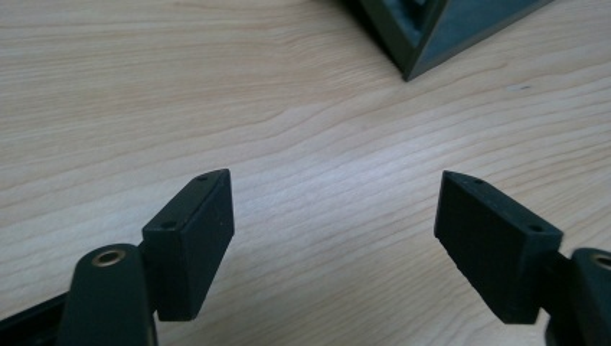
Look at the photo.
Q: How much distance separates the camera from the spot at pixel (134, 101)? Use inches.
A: 5.9 inches.
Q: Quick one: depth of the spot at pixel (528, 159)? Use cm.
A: 17.1 centimetres.
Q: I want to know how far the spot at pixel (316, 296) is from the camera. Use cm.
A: 12.2 centimetres.
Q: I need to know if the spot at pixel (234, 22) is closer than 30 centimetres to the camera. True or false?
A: True.
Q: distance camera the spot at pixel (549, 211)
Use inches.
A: 6.1 inches.
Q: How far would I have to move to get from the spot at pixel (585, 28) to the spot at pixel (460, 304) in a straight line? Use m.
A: 0.258 metres.
